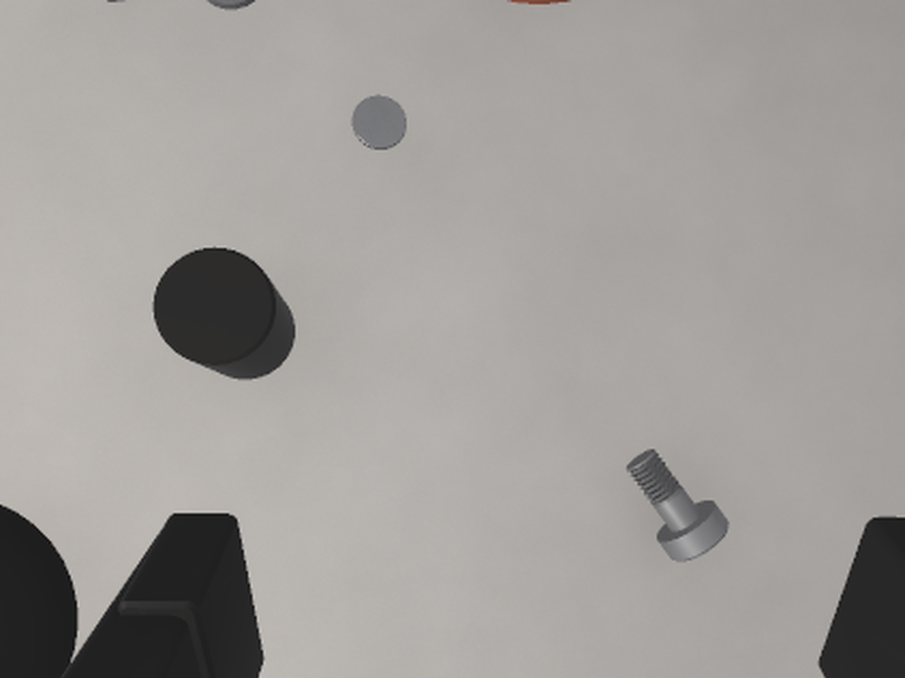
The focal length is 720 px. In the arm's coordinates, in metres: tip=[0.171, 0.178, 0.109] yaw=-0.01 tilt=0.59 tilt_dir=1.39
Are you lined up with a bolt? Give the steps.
Bolt: at (677, 510)
Where the gripper would land: (442, 498)
Gap right in the image: about 0.076 m
Gap up in the image: about -0.002 m
Image right, in the arm's axes = (cos(yaw), sin(yaw)) = (cos(-0.01), sin(-0.01)) = (1.000, -0.010)
Image up, in the arm's axes = (-sin(yaw), cos(yaw)) = (0.010, 1.000)
Move = gap right * image right + gap up * image up = 0.076 * (1.000, -0.010) + (-0.002) * (0.010, 1.000) = (0.076, -0.003) m
Goal = tip + move = (0.171, 0.178) + (0.076, -0.003) = (0.247, 0.175) m
Length of the move = sqrt(0.076^2 + (-0.003)^2) = 0.076 m
Lined up (within 0.02 m)? 0.076 >= 0.02, so no
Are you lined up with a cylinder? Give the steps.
Cylinder: at (223, 313)
Where the gripper would land: (442, 498)
Gap right in the image: about -0.064 m
Gap up in the image: about 0.053 m
Image right, in the arm's axes = (cos(yaw), sin(yaw)) = (cos(-0.01), sin(-0.01)) = (1.000, -0.010)
Image up, in the arm's axes = (-sin(yaw), cos(yaw)) = (0.010, 1.000)
Move = gap right * image right + gap up * image up = -0.064 * (1.000, -0.010) + 0.053 * (0.010, 1.000) = (-0.063, 0.054) m
Goal = tip + move = (0.171, 0.178) + (-0.063, 0.054) = (0.108, 0.232) m
Length of the move = sqrt((-0.063)^2 + 0.054^2) = 0.083 m
Lined up (within 0.02 m)? 0.083 >= 0.02, so no
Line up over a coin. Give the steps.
Coin: at (379, 122)
Where the gripper would land: (442, 498)
Gap right in the image: about -0.023 m
Gap up in the image: about 0.130 m
Image right, in the arm's axes = (cos(yaw), sin(yaw)) = (cos(-0.01), sin(-0.01)) = (1.000, -0.010)
Image up, in the arm's axes = (-sin(yaw), cos(yaw)) = (0.010, 1.000)
Move = gap right * image right + gap up * image up = -0.023 * (1.000, -0.010) + 0.130 * (0.010, 1.000) = (-0.022, 0.130) m
Goal = tip + move = (0.171, 0.178) + (-0.022, 0.130) = (0.149, 0.308) m
Length of the move = sqrt((-0.022)^2 + 0.130^2) = 0.132 m
Lined up to begin with (within 0.02 m)? 0.132 >= 0.02, so no
